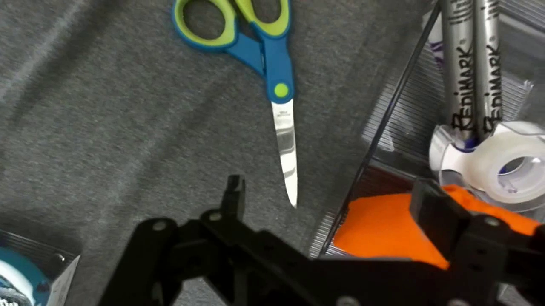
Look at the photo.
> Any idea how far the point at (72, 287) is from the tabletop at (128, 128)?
Roughly 5.7 in in a straight line.
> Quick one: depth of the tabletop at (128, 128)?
Roughly 9.3 in from the viewpoint.
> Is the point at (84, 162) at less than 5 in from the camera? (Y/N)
N.
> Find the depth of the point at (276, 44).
8.7 in, roughly.
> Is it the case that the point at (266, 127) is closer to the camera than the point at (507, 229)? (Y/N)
N.
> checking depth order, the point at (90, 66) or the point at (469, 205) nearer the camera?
Going with the point at (469, 205).
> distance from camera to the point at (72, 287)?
About 10.3 in from the camera.
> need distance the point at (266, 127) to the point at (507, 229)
Around 6.5 in.
